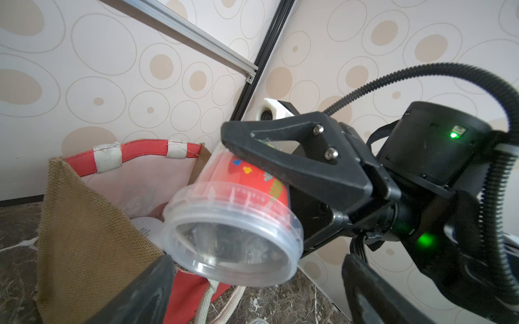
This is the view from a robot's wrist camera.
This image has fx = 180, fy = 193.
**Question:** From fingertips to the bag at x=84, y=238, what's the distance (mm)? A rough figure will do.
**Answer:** 217 mm

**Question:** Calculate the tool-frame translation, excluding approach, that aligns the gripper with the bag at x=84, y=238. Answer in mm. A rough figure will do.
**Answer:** left 189 mm, down 72 mm

